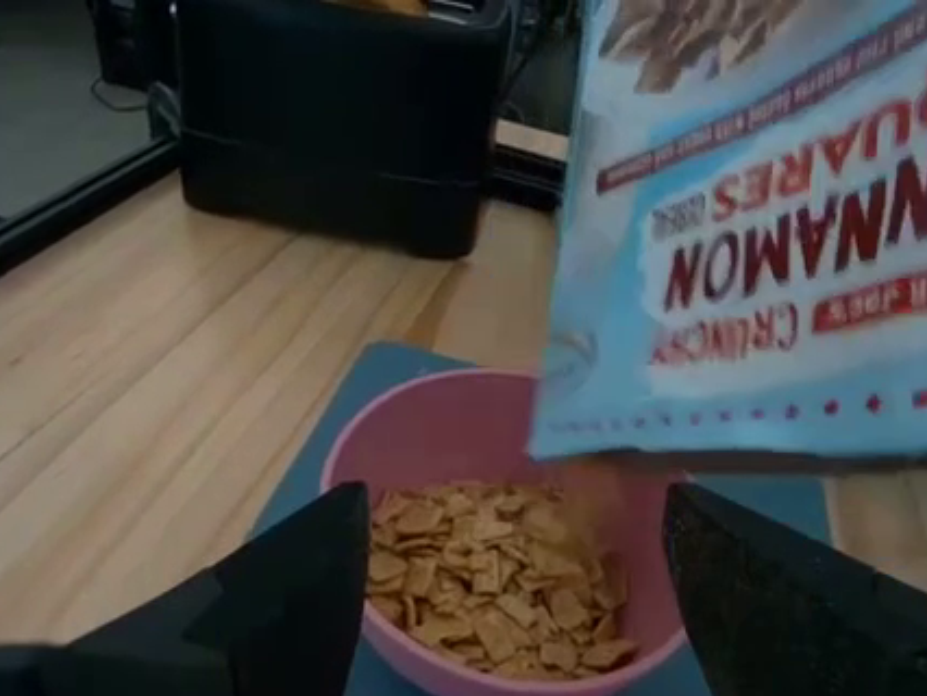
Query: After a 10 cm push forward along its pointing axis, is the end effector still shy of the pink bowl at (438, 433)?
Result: Yep.
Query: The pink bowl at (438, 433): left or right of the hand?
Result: Left.
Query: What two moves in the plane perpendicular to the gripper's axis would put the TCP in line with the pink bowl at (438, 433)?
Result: Left by 2.2 cm; down by 6.5 cm.
